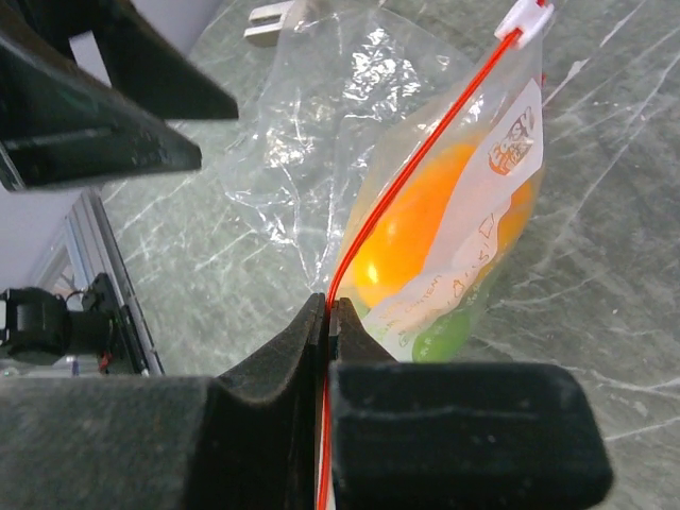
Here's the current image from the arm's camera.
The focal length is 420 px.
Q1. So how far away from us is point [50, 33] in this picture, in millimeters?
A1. About 213 millimeters

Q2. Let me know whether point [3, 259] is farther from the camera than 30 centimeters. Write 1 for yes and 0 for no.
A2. 1

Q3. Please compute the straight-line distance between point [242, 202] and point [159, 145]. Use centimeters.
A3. About 31.8 centimeters

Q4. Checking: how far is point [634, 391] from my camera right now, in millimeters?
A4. About 268 millimeters

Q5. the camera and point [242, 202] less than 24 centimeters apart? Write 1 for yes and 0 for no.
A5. 0

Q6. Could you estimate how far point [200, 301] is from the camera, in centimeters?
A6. About 52.1 centimeters

